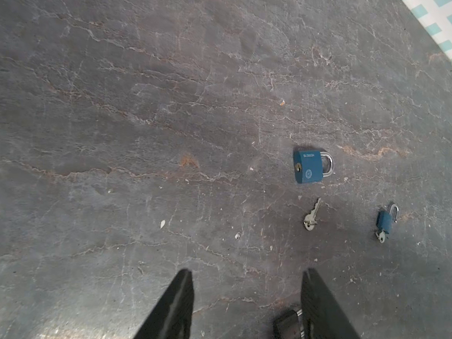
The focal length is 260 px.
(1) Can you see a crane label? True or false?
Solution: False
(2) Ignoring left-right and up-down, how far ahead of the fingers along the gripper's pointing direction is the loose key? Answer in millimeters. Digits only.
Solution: 185
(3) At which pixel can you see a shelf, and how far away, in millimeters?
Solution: Not in frame
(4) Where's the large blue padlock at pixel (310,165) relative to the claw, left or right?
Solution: right
